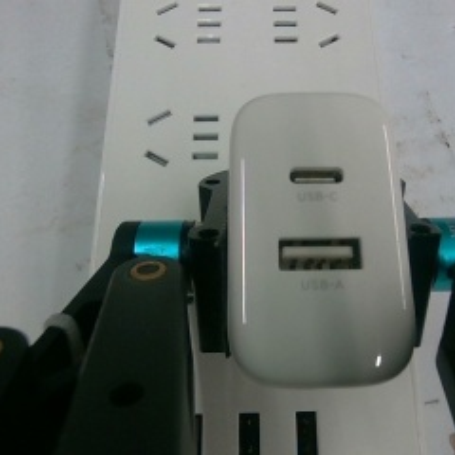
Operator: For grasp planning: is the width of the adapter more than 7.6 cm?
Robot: nope
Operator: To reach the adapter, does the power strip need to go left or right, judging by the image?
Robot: right
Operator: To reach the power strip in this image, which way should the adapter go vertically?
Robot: up
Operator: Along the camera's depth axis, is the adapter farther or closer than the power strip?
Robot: closer
